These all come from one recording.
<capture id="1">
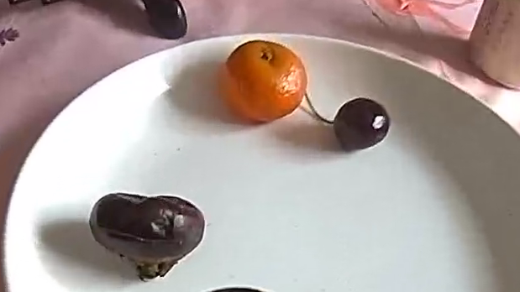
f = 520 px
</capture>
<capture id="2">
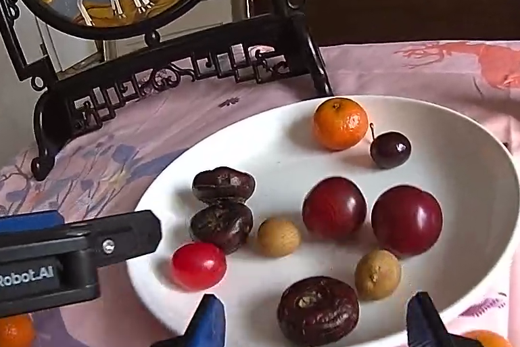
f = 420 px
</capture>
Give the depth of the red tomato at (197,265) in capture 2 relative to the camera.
226 millimeters
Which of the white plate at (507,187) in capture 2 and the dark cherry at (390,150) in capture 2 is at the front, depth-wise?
the white plate
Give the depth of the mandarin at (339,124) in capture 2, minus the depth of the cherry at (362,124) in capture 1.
71 millimeters
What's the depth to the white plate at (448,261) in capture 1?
229 millimeters
